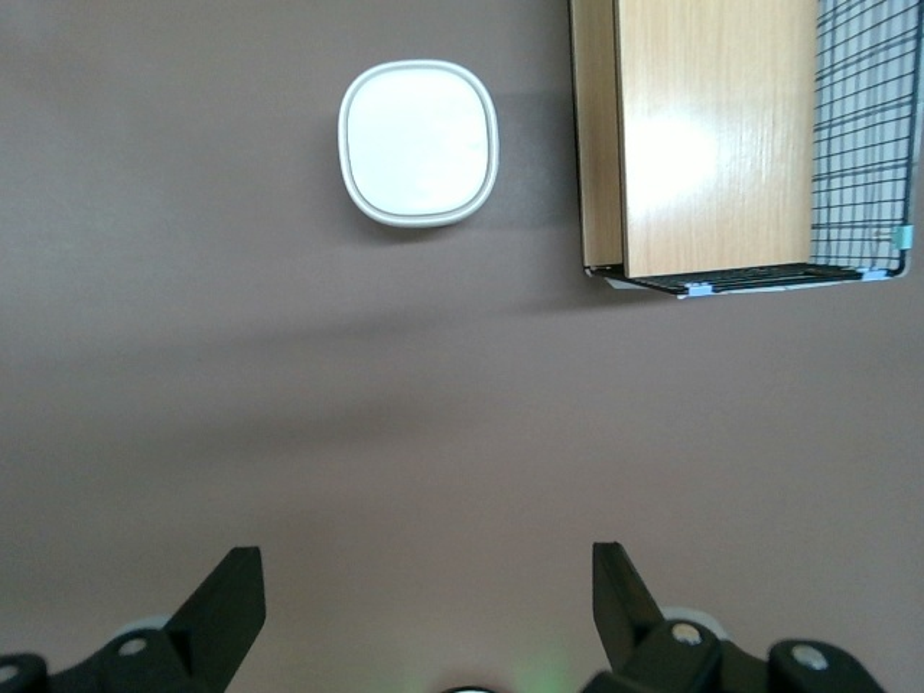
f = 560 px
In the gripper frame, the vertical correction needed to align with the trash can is 18.2 cm up.
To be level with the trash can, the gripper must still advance 32.5 cm.
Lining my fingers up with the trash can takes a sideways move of 3.1 cm left.
